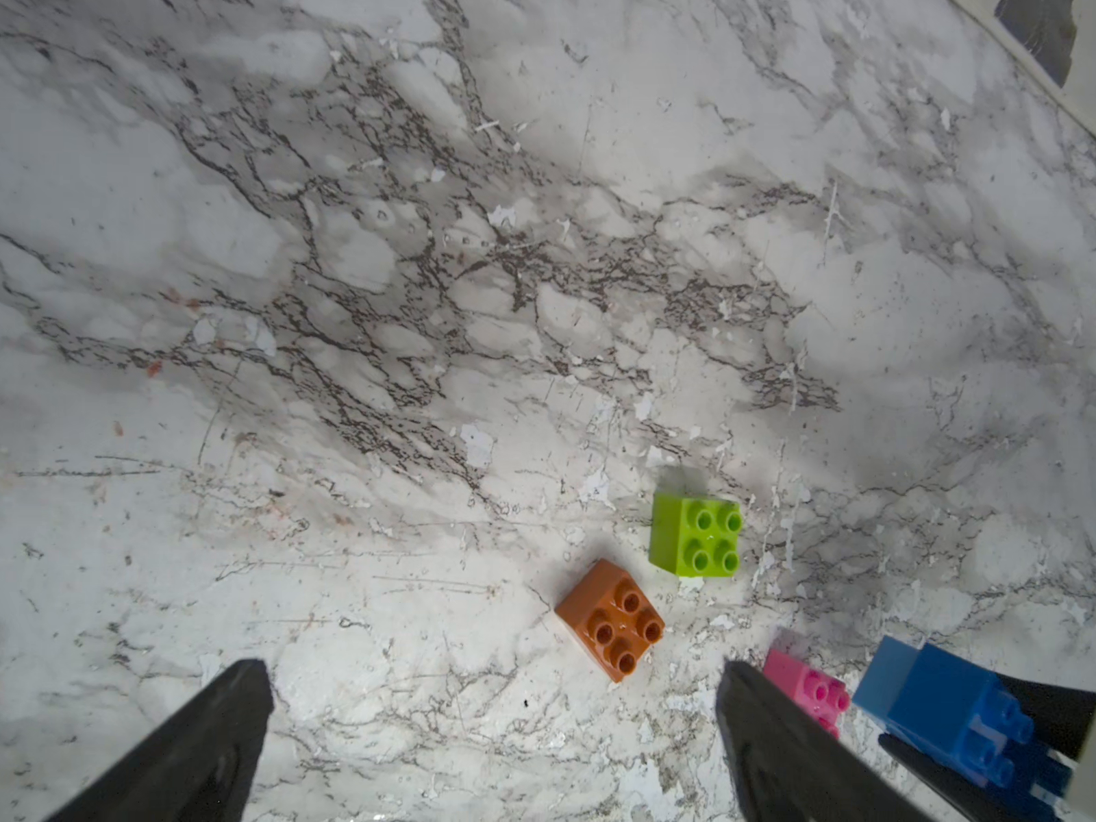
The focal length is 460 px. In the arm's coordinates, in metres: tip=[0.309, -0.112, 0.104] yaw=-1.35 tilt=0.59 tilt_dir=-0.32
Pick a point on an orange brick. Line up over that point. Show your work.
Orange brick: pixel (611, 621)
Spot straight below the gripper: (409, 561)
Gap right in the picture ≈ 0.078 m
Gap up in the picture ≈ -0.025 m
Picture right, in the arm's axes = (cos(yaw), sin(yaw)) = (cos(-1.35), sin(-1.35)) = (0.219, -0.976)
Picture up, in the arm's axes = (-sin(yaw), cos(yaw)) = (0.976, 0.219)
Move = gap right × picture right + gap up × picture up = 0.078 × (0.219, -0.976) + (-0.025) × (0.976, 0.219) = (-0.007, -0.082) m
Goal = tip + move = (0.309, -0.112) + (-0.007, -0.082) = (0.302, -0.194) m
Distance to move = √((-0.007)² + (-0.082)²) = 0.082 m
Already lined up (within 0.02 m)? 0.082 ≥ 0.02, so no
